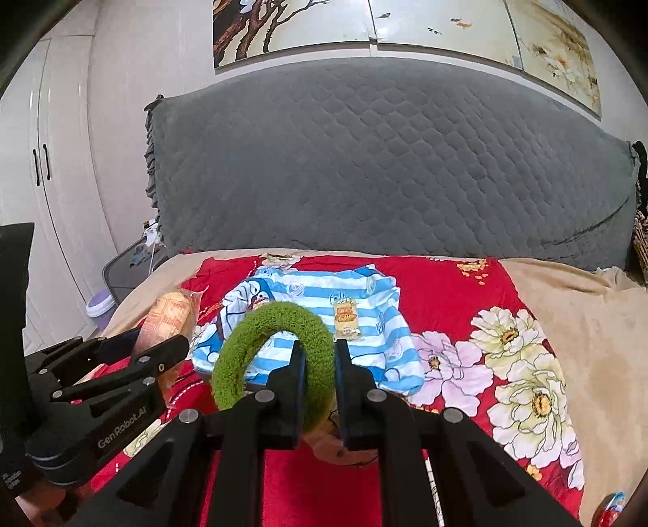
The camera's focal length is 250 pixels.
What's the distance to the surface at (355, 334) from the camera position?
39.2cm.
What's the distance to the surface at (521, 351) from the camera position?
28.4cm.
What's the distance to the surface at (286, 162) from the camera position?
64.1cm.
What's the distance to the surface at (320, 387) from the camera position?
10.4cm.
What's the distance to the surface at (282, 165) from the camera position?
64.5cm.
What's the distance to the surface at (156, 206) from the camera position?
71.9cm.
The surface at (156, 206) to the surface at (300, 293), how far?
67.1cm.
